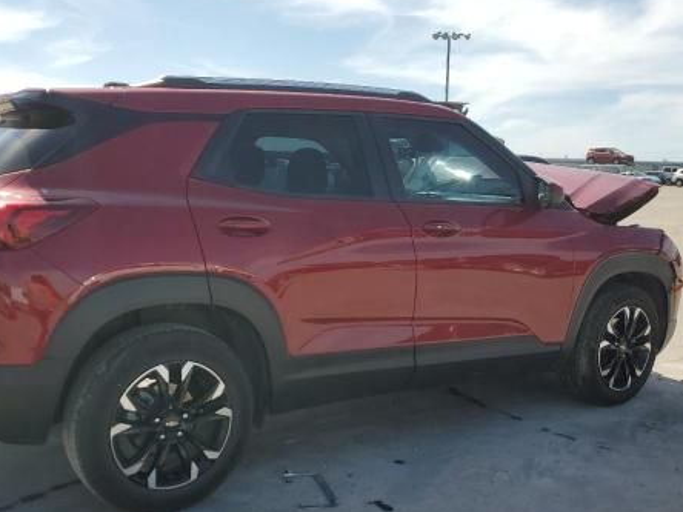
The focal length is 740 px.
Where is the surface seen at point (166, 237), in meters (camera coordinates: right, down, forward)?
(-0.68, -0.07, 2.86)

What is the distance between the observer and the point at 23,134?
2928 mm

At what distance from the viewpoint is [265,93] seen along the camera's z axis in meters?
3.37

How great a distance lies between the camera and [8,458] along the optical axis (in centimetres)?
349

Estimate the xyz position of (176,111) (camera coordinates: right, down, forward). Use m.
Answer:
(-0.68, -0.60, 3.06)

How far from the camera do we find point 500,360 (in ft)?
13.0

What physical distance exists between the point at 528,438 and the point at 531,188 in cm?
134

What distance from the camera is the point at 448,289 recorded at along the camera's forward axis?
3.66 metres

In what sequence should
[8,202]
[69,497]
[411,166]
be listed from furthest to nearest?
[411,166]
[69,497]
[8,202]

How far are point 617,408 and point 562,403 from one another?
317 millimetres

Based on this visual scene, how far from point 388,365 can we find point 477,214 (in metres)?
0.91

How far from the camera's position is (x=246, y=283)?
3040 millimetres

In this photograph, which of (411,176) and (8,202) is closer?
(8,202)

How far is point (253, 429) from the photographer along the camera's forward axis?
396 centimetres

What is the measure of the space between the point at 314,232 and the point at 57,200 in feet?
3.52

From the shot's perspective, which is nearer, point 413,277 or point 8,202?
point 8,202

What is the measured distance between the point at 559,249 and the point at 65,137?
2602 millimetres

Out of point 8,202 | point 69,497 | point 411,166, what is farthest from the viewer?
point 411,166

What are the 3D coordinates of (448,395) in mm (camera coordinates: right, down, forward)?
(669, 877, 4641)

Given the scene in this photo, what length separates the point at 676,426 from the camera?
13.8 ft

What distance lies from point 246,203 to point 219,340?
0.58 meters

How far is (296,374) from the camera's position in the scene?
325 cm

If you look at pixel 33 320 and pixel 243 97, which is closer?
pixel 33 320
